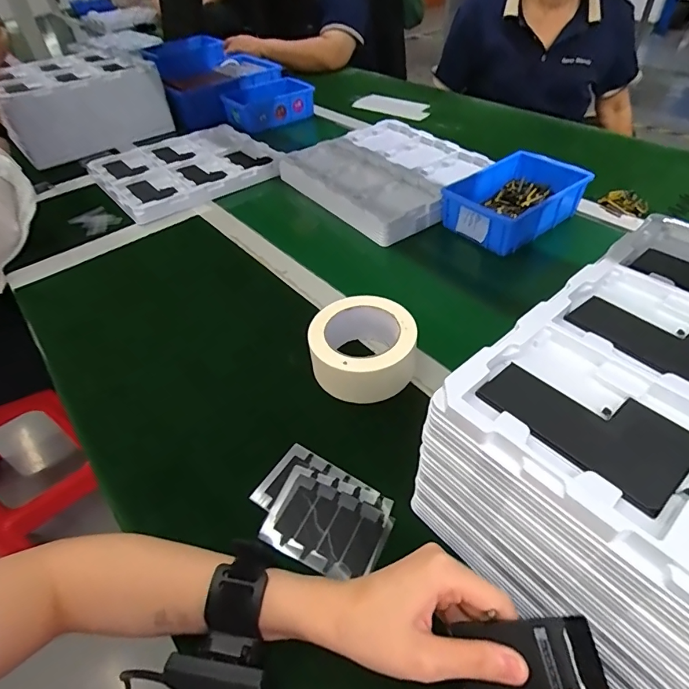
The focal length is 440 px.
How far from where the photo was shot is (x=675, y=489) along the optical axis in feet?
0.737

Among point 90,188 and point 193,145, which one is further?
point 193,145

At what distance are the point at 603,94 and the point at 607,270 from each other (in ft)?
3.698

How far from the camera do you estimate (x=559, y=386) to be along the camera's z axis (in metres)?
0.274

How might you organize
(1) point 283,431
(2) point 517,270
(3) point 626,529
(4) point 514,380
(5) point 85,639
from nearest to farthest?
(3) point 626,529 < (4) point 514,380 < (1) point 283,431 < (2) point 517,270 < (5) point 85,639

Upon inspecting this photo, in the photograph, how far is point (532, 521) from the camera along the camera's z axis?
0.247 metres

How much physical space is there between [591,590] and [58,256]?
81.6 centimetres

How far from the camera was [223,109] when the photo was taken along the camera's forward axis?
1.117 m

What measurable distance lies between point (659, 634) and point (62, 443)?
5.216 ft

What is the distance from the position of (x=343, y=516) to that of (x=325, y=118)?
102.5cm

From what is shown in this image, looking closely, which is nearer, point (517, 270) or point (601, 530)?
point (601, 530)

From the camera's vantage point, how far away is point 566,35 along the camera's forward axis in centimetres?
104.4

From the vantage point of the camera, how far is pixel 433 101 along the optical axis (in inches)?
41.16

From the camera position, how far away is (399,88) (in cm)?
112.2

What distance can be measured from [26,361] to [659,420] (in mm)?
966

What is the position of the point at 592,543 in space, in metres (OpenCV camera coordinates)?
(0.124, 0.100, 0.220)

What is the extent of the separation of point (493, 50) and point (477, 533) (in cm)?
116.8

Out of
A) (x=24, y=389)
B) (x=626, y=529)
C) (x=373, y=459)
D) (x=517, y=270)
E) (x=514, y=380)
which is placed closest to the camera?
(x=626, y=529)

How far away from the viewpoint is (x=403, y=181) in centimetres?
72.2

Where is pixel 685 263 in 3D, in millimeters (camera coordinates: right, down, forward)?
(282, -67, 363)

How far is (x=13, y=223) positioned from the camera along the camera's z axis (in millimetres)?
676

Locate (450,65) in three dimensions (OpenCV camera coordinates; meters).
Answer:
(0.281, -0.742, 1.166)

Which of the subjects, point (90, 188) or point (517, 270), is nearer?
point (517, 270)
